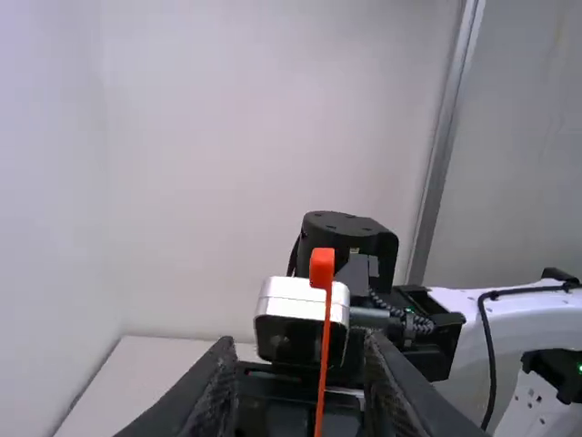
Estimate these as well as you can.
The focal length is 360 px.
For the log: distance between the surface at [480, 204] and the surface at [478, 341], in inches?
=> 26.8 in
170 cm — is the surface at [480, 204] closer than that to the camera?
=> yes
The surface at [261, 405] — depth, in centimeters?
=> 17.6 cm
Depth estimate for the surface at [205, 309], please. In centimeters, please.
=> 98.9 cm
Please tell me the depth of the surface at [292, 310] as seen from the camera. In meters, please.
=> 0.153 m
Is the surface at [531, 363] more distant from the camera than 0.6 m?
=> no
